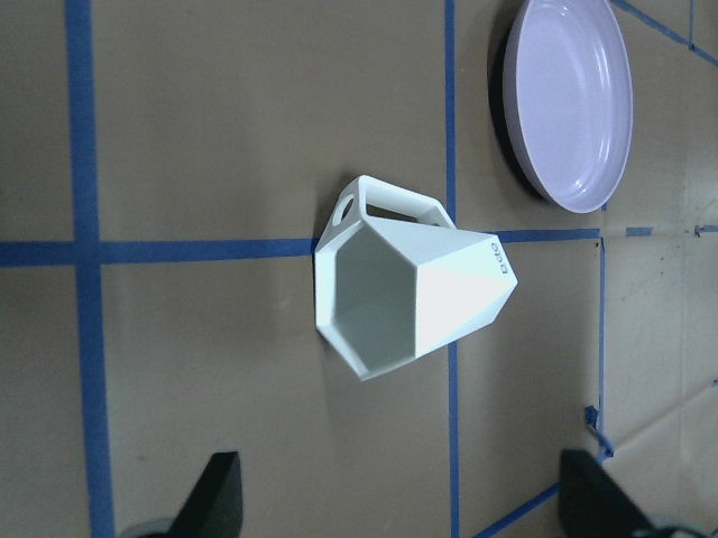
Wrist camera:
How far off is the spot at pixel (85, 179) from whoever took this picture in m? 0.220 m
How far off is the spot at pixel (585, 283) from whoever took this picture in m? 0.512 m
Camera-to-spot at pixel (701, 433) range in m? 0.774 m
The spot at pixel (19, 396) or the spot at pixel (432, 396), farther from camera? the spot at pixel (432, 396)
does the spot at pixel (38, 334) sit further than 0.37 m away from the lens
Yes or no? no
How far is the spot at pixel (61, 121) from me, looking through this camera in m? 0.213 m
